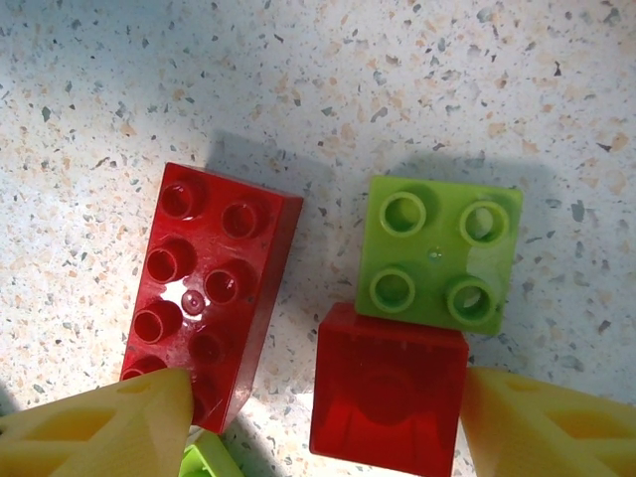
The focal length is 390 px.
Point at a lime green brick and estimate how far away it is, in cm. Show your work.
Location: (440, 238)
Edges: (364, 242), (511, 263)
Size in pixels = √((511 − 364)² + (263 − 242)²) = 148 px
Actual size ≈ 3.1 cm
Distance from the camera = focal length × actual size / size in pixels = 390 × 3.1 / 148 = 8.2 cm
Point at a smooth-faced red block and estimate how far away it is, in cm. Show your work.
Location: (390, 377)
Edges: (315, 379), (460, 400)
Size in pixels = √((460 − 315)² + (400 − 379)²) = 147 px
Actual size ≈ 3.2 cm
Distance from the camera = focal length × actual size / size in pixels = 390 × 3.2 / 147 = 8.5 cm
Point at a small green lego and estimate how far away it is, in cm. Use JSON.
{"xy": [206, 457], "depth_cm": 10.7}
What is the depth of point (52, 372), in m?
0.131
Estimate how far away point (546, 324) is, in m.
0.098
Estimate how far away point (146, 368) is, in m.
0.099
